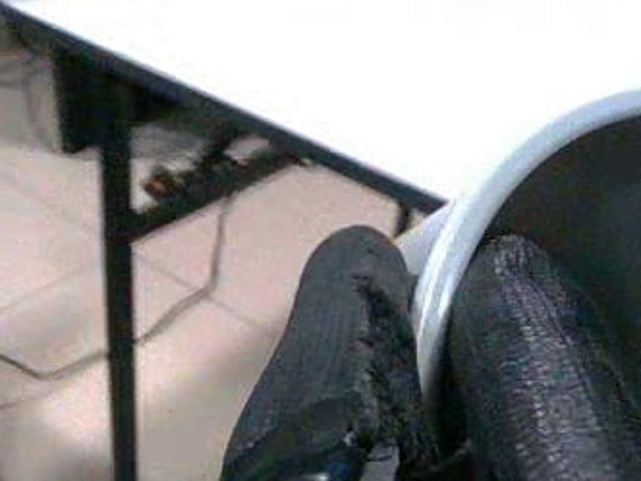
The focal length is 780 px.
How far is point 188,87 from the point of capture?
495 millimetres

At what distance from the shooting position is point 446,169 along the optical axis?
1.399ft

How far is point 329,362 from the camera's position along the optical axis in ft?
0.216

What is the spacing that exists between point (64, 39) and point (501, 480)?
21.97 inches

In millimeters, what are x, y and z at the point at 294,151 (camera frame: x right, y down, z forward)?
(-14, -50, 440)

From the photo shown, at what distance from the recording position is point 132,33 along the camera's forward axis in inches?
22.55

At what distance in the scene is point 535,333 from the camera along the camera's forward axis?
0.216ft

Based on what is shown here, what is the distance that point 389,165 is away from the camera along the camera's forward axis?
0.429m

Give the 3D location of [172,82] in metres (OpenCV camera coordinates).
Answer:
(-0.094, -0.101, 0.502)

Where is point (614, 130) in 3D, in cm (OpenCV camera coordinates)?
(3.3, -1.2, 8.5)

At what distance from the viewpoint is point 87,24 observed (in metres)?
0.581

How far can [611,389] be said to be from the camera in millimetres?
62

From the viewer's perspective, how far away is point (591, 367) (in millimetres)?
63

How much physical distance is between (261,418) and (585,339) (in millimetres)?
28
